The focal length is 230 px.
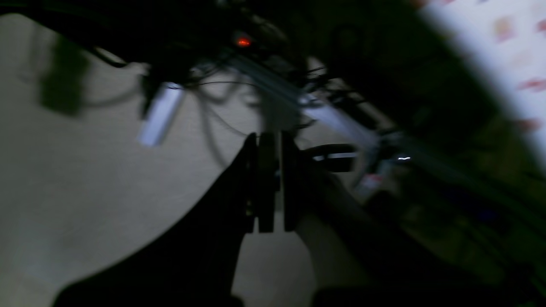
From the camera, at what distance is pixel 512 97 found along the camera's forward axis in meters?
0.14

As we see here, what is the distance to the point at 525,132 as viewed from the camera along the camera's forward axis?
5.78 inches

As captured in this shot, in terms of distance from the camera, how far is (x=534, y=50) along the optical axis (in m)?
0.13

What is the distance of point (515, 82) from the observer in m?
0.13

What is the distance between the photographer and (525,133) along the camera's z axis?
147mm
